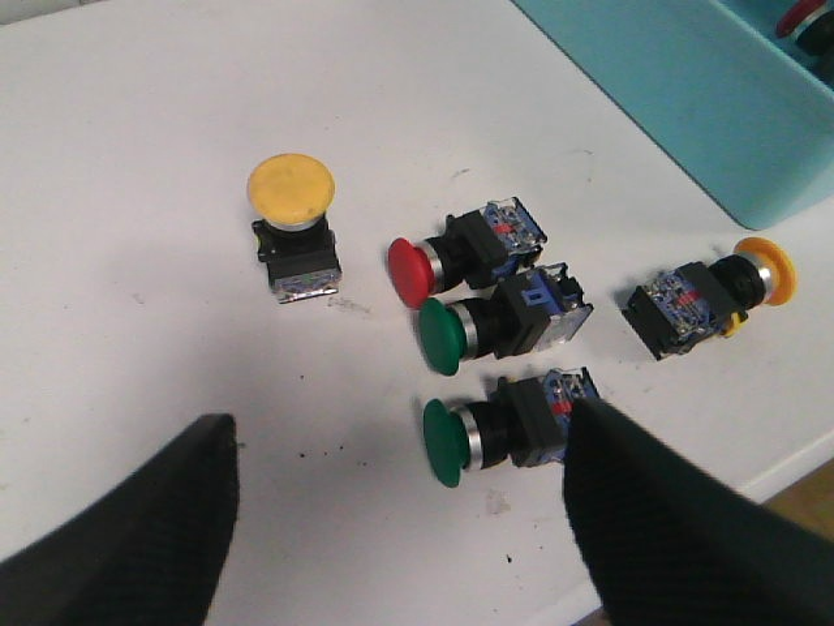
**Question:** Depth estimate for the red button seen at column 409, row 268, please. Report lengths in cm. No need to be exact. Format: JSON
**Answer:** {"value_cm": 31}

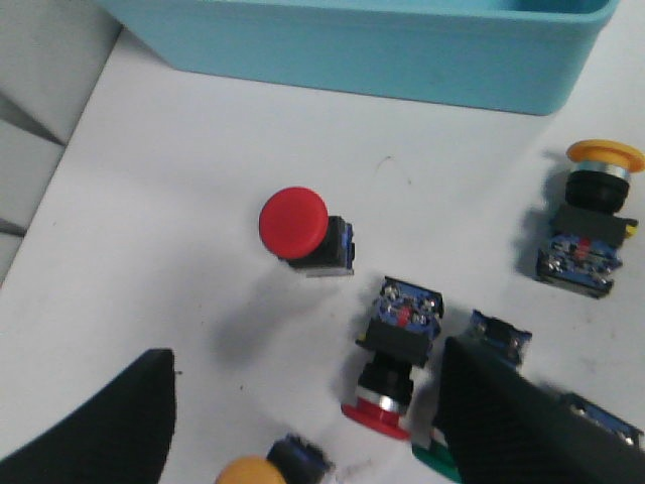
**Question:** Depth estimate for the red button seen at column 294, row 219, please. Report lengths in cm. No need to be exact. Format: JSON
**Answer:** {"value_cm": 25}

